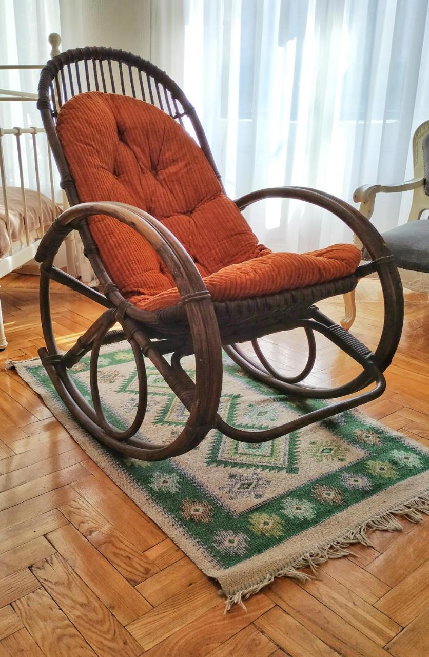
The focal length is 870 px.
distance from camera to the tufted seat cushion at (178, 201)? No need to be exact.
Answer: It's roughly 233cm from the lens.
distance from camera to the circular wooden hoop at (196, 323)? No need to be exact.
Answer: It's roughly 169cm from the lens.
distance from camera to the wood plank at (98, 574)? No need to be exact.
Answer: It's roughly 171cm from the lens.
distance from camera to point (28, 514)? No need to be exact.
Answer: It's roughly 186cm from the lens.
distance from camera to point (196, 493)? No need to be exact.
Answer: It's roughly 193cm from the lens.
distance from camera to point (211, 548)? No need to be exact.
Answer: It's roughly 176cm from the lens.
